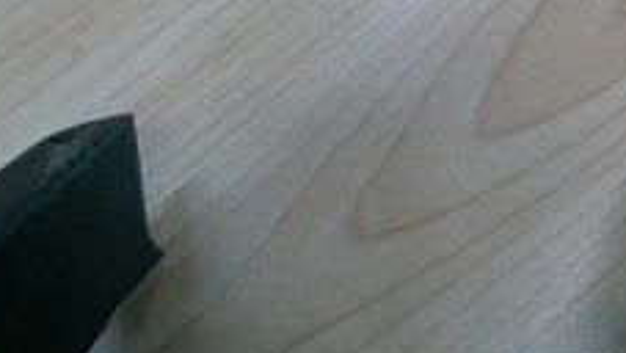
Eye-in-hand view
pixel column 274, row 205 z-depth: 4.0 inches
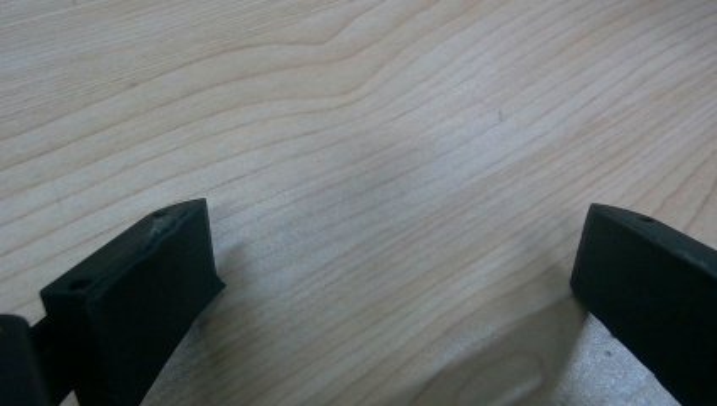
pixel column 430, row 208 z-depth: 4.1 inches
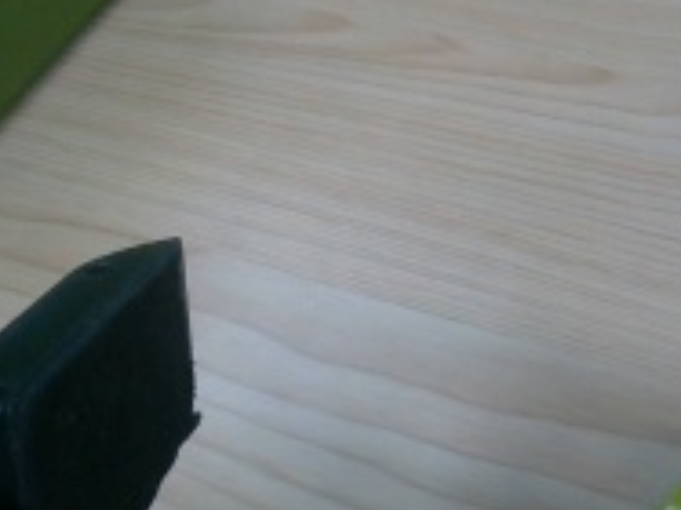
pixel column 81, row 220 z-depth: 8.6 inches
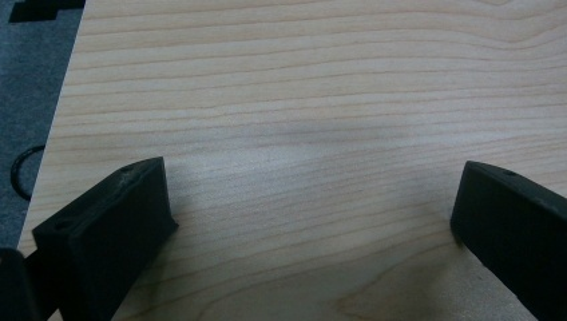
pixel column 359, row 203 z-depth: 4.0 inches
